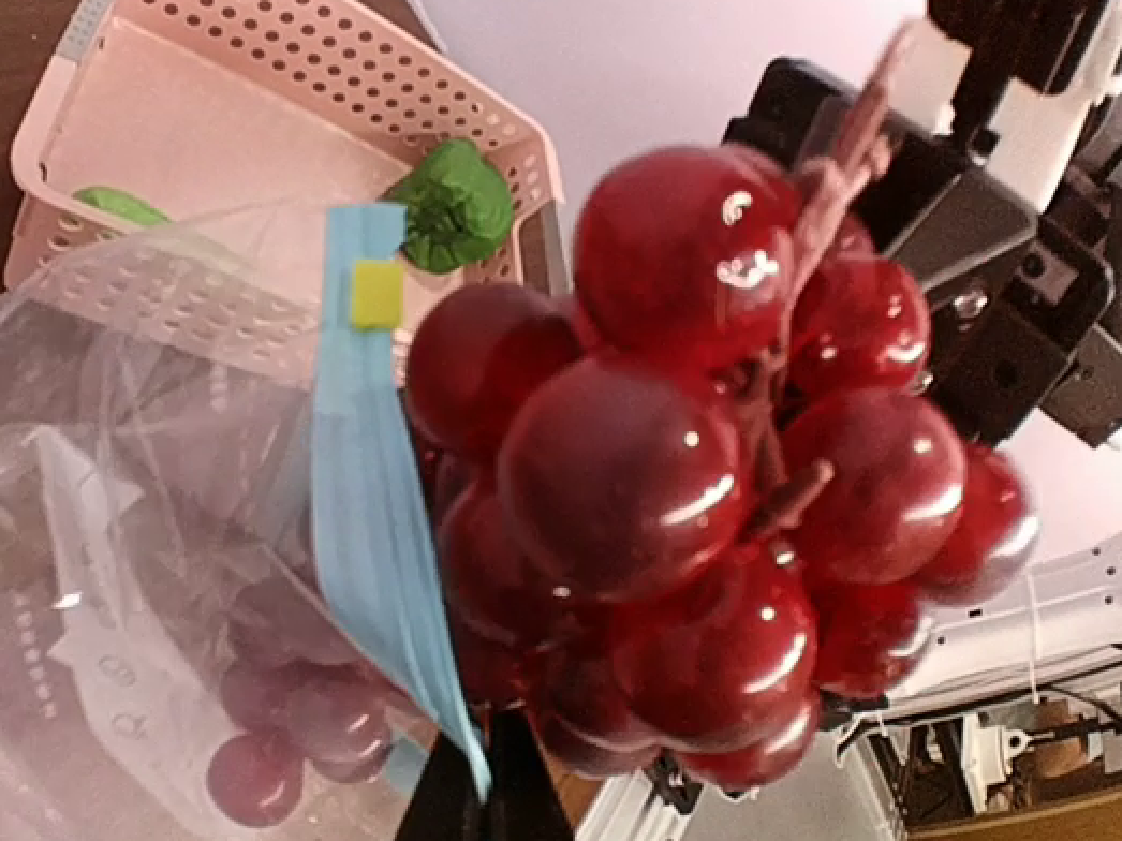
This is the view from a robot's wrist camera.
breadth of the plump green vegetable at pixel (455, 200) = 0.075 meters.
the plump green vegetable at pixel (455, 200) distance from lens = 0.403 meters.
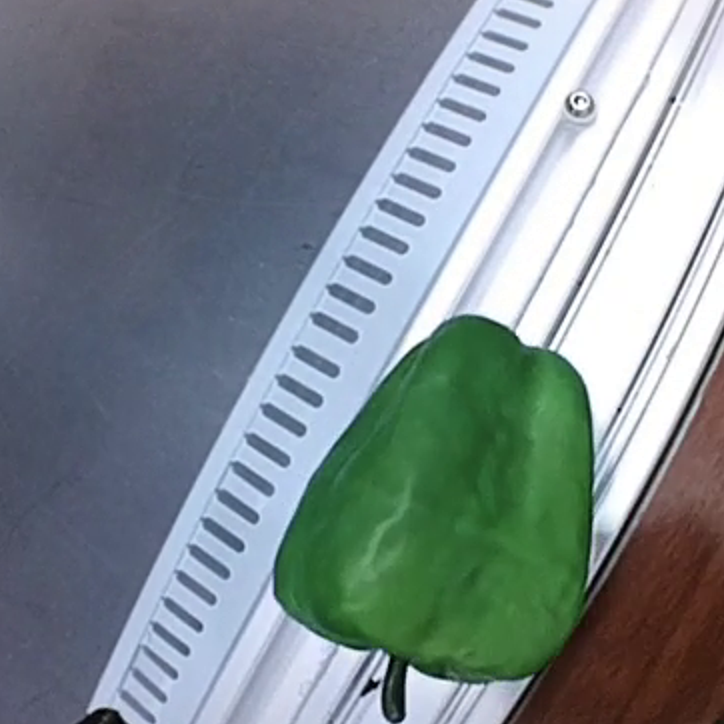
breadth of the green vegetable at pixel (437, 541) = 0.070 meters.
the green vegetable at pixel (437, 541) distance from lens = 0.138 meters.
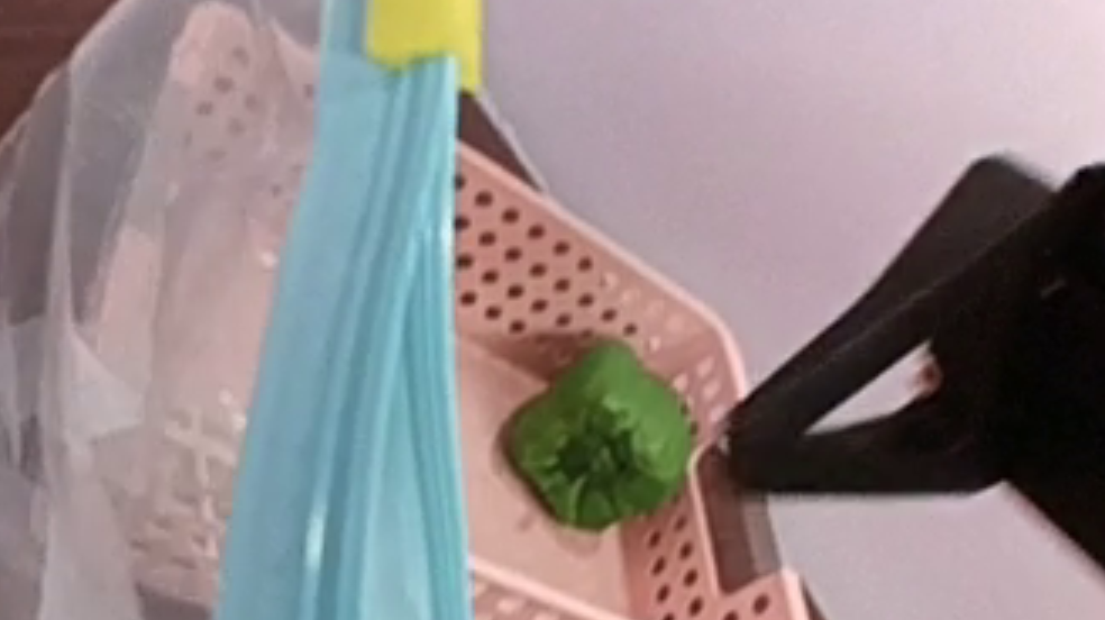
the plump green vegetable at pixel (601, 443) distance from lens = 0.468 meters.
